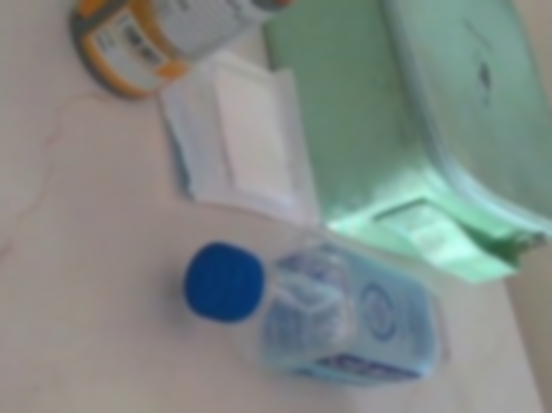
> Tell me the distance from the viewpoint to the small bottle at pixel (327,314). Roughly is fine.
32 centimeters
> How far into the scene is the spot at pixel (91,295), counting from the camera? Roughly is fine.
29 centimeters
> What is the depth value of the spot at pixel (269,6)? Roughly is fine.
30 centimeters
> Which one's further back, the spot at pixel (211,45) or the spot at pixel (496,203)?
the spot at pixel (496,203)
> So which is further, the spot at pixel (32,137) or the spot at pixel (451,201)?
the spot at pixel (451,201)
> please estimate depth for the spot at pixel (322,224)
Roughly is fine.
45 centimeters
